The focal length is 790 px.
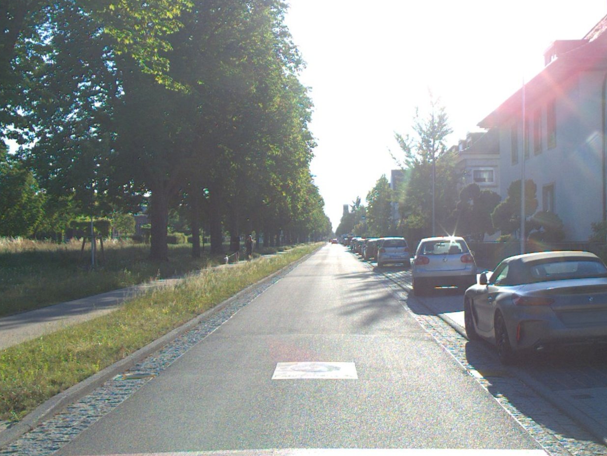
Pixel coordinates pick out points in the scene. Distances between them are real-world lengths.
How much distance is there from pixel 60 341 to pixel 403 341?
16.7ft

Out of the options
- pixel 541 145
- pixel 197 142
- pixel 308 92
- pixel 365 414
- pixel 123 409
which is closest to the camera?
pixel 365 414

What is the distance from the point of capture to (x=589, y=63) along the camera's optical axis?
29548 mm

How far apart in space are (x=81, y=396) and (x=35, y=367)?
137cm

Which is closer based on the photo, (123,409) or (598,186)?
(123,409)

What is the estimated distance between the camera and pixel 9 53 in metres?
18.7

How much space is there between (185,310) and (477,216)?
91.3ft

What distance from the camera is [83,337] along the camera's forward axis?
38.5ft

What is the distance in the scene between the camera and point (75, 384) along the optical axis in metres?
8.60

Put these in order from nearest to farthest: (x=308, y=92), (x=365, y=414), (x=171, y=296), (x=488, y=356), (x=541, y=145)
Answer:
1. (x=365, y=414)
2. (x=488, y=356)
3. (x=171, y=296)
4. (x=541, y=145)
5. (x=308, y=92)

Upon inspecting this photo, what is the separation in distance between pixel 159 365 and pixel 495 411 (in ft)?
15.6

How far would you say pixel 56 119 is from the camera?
1391 inches

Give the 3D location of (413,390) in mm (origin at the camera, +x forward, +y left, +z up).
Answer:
(8086, -1137, -1596)

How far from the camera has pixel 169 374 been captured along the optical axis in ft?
30.7

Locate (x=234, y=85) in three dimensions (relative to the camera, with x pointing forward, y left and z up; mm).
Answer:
(36474, 3119, 6187)

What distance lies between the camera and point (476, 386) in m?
8.49

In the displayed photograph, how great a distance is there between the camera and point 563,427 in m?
6.75

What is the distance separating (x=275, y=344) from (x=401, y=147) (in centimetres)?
4783

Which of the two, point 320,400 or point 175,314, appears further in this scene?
point 175,314

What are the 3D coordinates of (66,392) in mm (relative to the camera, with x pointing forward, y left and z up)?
(8112, 2395, -1580)

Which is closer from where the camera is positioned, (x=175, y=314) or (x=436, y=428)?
(x=436, y=428)

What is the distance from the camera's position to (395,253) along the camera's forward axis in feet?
134

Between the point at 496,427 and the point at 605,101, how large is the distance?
1049 inches
